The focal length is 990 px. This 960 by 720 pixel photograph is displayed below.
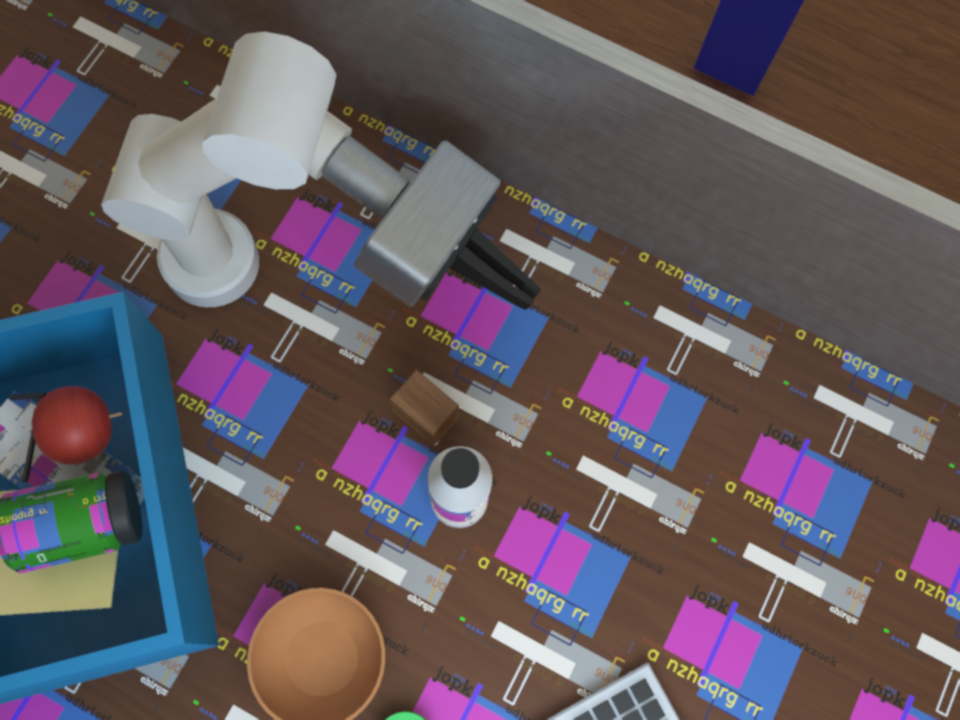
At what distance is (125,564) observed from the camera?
901 mm

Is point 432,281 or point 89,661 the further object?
point 432,281

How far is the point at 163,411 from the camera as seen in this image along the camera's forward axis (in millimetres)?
893

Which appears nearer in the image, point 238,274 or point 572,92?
point 572,92

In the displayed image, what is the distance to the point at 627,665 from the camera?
2.917 ft

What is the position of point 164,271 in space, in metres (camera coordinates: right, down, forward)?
(-0.301, -0.084, 0.949)

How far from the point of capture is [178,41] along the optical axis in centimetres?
106.2

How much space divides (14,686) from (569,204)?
647mm

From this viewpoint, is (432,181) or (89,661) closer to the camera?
(89,661)

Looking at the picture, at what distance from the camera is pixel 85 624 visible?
885 mm

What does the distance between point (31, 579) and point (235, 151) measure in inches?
16.15

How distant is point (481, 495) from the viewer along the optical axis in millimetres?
809

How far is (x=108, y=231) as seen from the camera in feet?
3.27

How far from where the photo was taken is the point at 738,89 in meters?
2.01

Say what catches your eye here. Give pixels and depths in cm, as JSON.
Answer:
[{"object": "jar", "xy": [68, 520], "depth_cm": 76.9}, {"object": "block", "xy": [425, 407], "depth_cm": 90.0}]

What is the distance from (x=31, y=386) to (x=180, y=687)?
318mm

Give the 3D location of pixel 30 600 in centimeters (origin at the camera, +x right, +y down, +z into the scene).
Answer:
(-36.2, 19.4, 80.2)

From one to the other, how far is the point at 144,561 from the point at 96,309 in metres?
0.23
